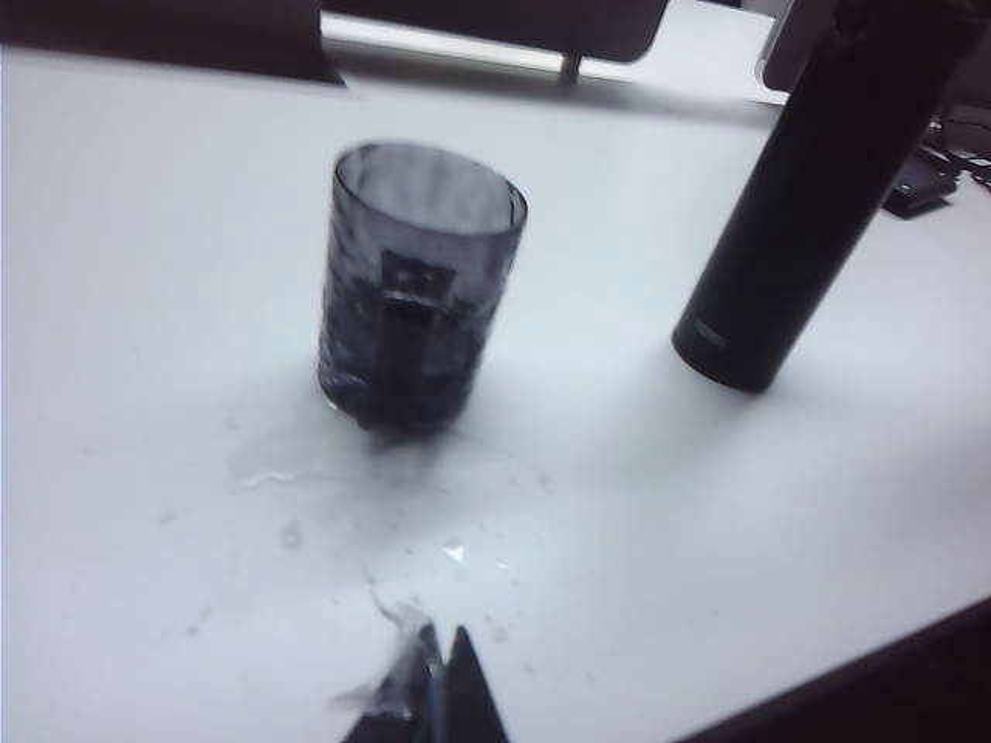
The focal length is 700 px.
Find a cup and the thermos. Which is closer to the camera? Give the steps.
Cup: at (420, 287), depth ≈ 25.7 cm
Thermos: at (813, 186), depth ≈ 33.9 cm
Comparison: 25.7 < 33.9
Closer: cup
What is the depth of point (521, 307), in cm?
41.2
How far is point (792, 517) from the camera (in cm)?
32.9
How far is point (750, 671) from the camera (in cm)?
25.7
